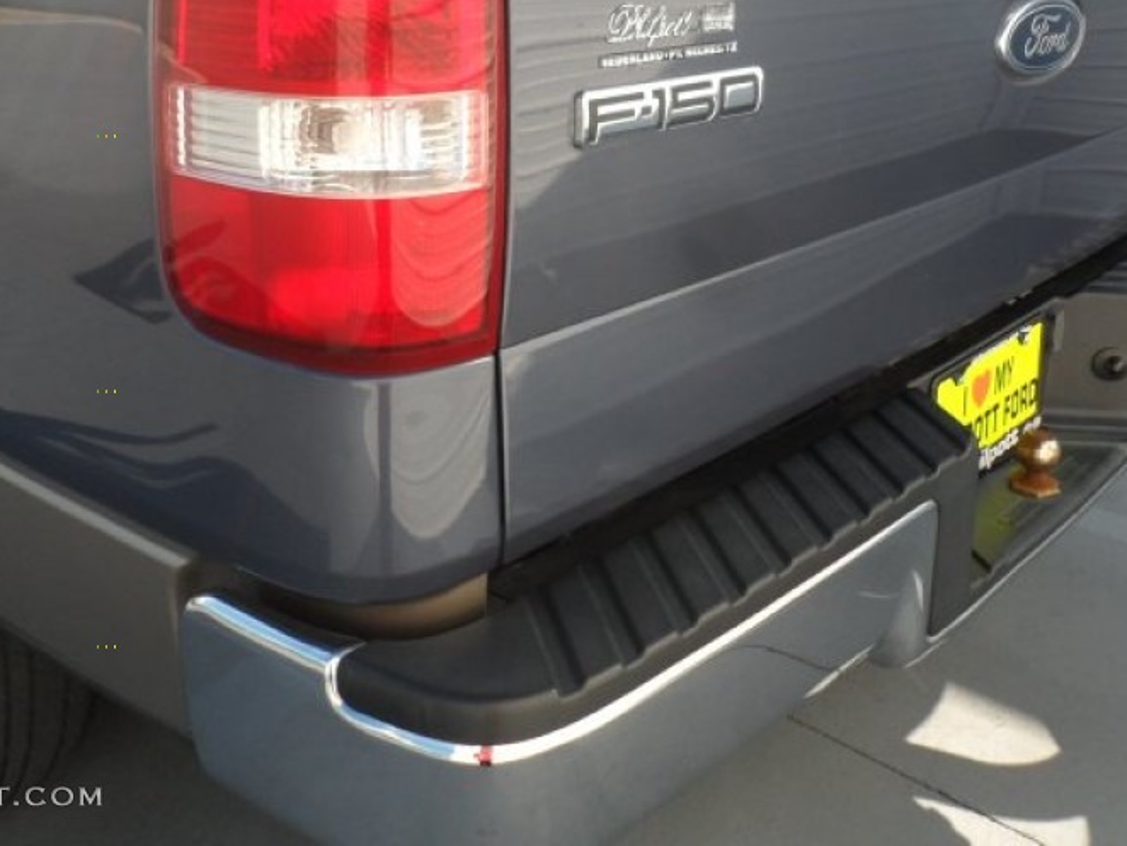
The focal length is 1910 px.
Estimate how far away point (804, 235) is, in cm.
178.7
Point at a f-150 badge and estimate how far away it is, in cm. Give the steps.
Pixel: (666, 104)
Edges: (574, 120), (761, 85)
Size in the image = sqrt((761 - 574)^2 + (120 - 85)^2) = 190 px
Physical size: about 15.8 cm
Distance from the camera = focal length * physical size / size in the image = 1910 * 15.8 / 190 = 158.8 cm
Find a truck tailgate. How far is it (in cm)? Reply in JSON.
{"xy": [843, 36], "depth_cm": 176.7}
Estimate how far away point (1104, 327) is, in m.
2.27
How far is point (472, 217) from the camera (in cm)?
149.9
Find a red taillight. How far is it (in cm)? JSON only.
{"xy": [336, 92], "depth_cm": 145.3}
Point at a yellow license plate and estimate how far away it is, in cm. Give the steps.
Pixel: (996, 392)
Edges: (979, 467), (1037, 322)
Size in the image = sqrt((1037 - 979)^2 + (467 - 322)^2) = 156 px
Physical size: about 17.6 cm
Distance from the camera = focal length * physical size / size in the image = 1910 * 17.6 / 156 = 215.5 cm
